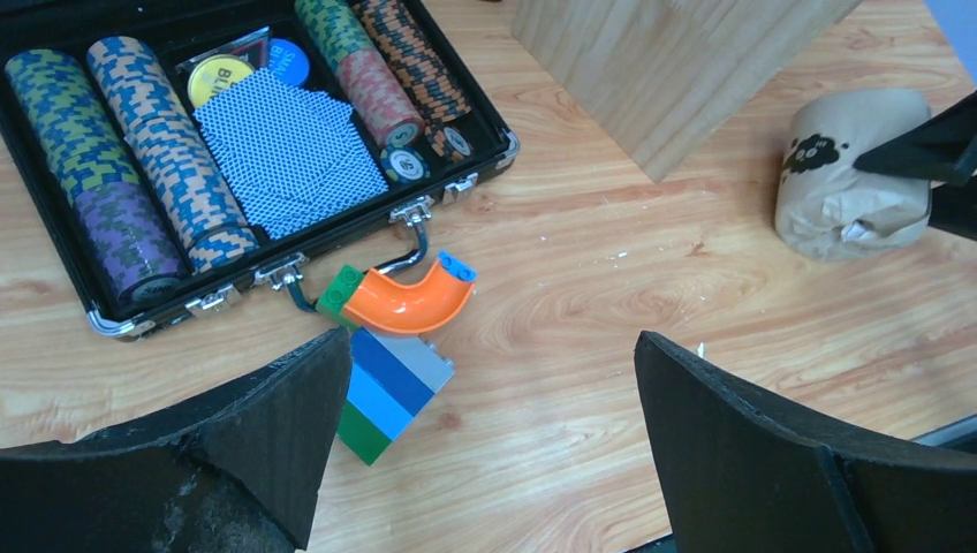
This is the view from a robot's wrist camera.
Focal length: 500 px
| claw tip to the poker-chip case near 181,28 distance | 37 centimetres |
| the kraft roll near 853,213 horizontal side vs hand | Right |
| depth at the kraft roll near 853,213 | 40 centimetres |
